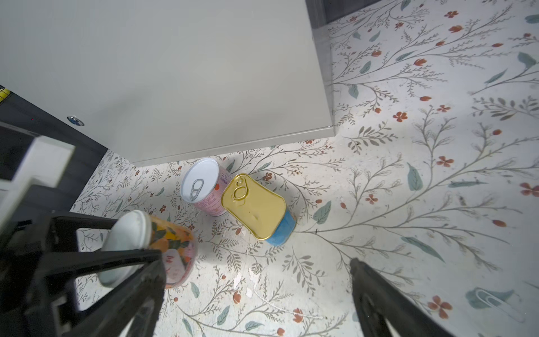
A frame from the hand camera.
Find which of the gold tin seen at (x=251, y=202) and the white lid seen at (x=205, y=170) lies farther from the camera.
The white lid
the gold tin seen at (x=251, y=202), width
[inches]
2.0 in
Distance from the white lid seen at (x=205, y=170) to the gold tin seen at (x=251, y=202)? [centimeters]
10.4 cm
